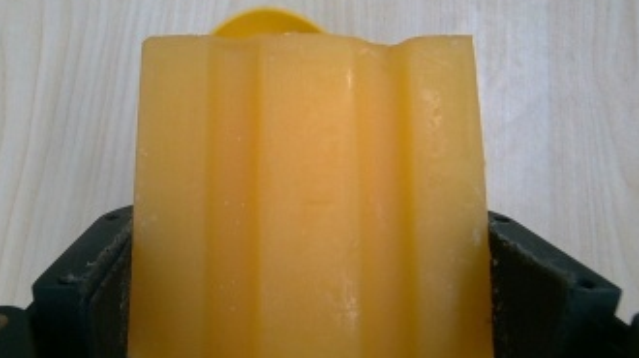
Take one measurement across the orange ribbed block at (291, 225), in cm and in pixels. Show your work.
True size ≈ 6.7 cm
Edge pixels: (134, 225), (486, 225)
Size in the image = 486 − 134 = 352 px
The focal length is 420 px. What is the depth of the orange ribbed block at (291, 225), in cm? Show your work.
Depth = focal length × true size / size in the image = 420 × 6.7 / 352 = 8.0 cm
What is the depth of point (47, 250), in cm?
19.7
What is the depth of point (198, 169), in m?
0.079
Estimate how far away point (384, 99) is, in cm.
8.0
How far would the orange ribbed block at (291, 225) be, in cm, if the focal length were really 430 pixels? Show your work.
Depth = focal length × true size / size in the image = 430 × 6.7 / 352 = 8.2 cm
